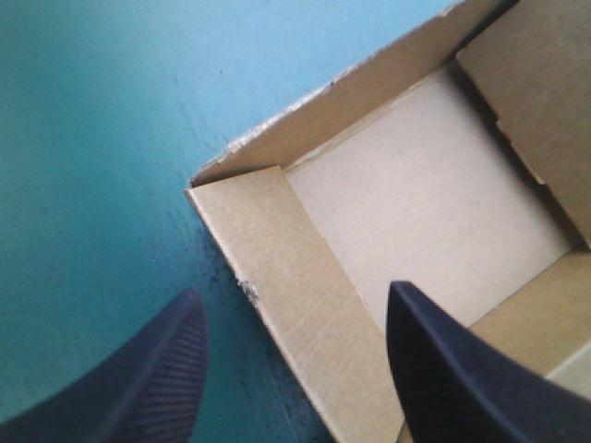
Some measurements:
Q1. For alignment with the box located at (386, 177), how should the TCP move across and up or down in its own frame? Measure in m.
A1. 0.077 meters to the right, 0.043 meters down

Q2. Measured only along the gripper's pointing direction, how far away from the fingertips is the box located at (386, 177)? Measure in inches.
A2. around 9.9 inches

